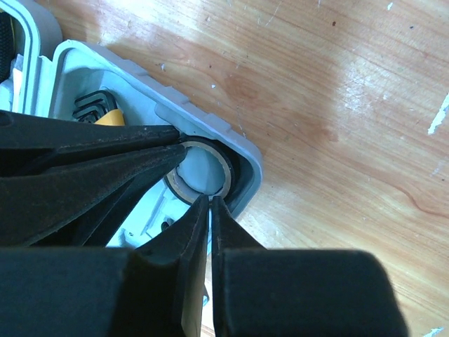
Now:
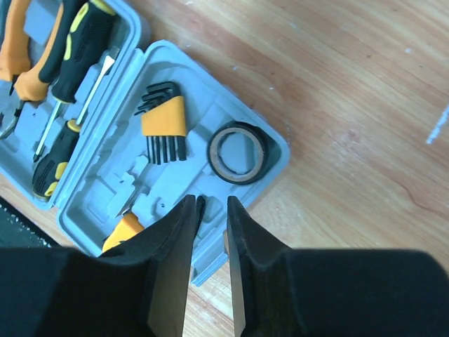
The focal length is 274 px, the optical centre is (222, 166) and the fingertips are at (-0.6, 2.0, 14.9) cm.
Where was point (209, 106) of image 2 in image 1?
[154, 118]
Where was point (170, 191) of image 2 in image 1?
[134, 220]
